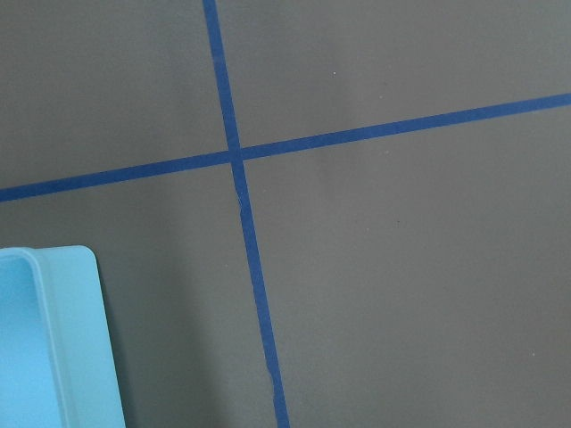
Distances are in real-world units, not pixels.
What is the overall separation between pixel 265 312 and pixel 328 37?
0.782 ft

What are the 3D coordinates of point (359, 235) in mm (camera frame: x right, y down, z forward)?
(63, 20, 353)

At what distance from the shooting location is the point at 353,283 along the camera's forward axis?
0.355m

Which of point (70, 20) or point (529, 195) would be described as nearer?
point (70, 20)

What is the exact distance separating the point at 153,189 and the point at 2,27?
0.575 feet

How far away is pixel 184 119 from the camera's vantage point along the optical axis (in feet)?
1.115

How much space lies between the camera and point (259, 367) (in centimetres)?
35.1

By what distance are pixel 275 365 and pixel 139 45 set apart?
28.9 centimetres

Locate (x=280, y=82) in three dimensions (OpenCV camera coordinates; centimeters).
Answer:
(-0.4, -10.9, 34.4)

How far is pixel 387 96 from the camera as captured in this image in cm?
35.1

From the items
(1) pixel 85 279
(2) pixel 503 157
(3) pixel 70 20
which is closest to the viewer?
(1) pixel 85 279

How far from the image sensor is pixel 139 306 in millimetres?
342

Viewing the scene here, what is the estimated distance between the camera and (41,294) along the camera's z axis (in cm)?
24.0

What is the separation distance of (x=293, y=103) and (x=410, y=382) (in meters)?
0.263

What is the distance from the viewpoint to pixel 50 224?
33.5 cm

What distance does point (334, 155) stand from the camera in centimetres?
35.0

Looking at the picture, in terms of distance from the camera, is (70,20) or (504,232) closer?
(70,20)

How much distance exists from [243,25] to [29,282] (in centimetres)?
27.3

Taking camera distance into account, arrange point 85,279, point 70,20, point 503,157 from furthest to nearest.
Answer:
point 503,157 → point 70,20 → point 85,279

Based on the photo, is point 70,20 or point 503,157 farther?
point 503,157

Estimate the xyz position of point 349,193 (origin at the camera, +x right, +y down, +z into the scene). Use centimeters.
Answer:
(5.4, -1.7, 35.2)

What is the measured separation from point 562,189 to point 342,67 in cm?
22.4

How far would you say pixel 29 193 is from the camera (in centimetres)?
33.3
